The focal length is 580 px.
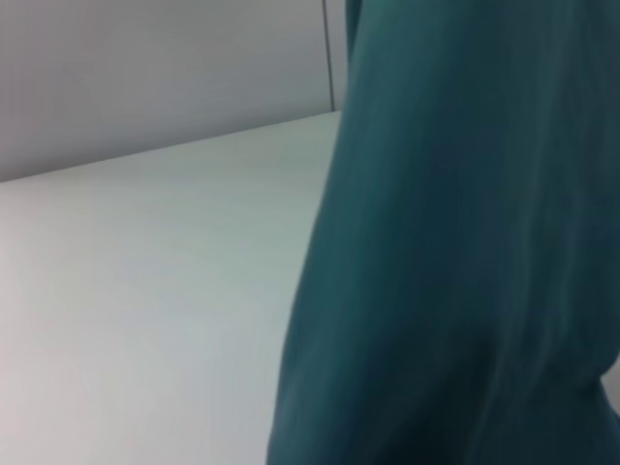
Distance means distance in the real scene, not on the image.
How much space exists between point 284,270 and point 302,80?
31.7 centimetres

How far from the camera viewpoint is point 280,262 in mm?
408

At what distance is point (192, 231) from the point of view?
0.459 m

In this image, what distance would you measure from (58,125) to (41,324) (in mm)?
289

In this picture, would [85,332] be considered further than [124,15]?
No

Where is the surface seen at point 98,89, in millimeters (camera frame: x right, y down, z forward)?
(-217, -145, 592)

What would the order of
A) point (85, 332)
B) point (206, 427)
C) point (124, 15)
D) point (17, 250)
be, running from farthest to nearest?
1. point (124, 15)
2. point (17, 250)
3. point (85, 332)
4. point (206, 427)

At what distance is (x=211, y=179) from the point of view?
21.16 inches

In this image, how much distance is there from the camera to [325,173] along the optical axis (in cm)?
52.0

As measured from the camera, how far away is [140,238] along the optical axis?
18.02 inches

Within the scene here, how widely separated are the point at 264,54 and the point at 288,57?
0.026 metres

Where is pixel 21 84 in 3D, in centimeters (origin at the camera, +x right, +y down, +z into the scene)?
(-28.3, -14.4, 57.0)

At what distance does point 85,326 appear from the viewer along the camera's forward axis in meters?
0.370

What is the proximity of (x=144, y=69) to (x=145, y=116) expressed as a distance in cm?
4.9

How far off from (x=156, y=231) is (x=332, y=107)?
290mm

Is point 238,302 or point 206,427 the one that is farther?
point 238,302

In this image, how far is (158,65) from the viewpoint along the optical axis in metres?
0.598

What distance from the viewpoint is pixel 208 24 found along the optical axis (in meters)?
0.593

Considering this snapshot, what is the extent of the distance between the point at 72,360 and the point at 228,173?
0.808ft

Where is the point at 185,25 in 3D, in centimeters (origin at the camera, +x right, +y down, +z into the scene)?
(-12.9, -20.7, 58.7)

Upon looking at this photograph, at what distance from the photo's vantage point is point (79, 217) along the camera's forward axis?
500 millimetres

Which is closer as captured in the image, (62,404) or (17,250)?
(62,404)

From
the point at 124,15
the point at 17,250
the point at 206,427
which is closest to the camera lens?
the point at 206,427
